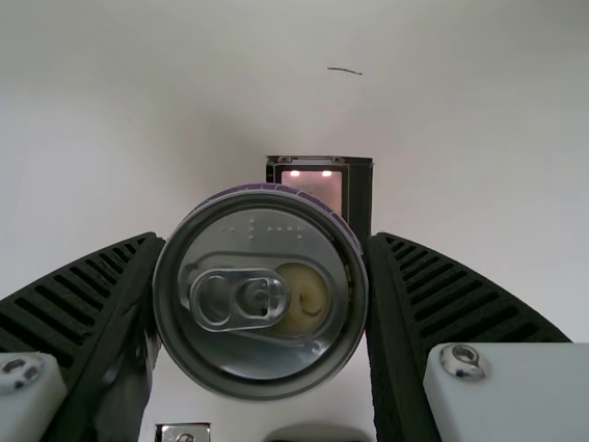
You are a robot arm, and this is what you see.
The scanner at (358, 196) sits 11 inches from the camera.
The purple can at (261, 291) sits 4 inches from the camera.
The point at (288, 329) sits 4 inches from the camera.
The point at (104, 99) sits 10 inches from the camera.
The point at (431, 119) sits 11 inches from the camera.
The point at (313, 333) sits 4 inches from the camera.
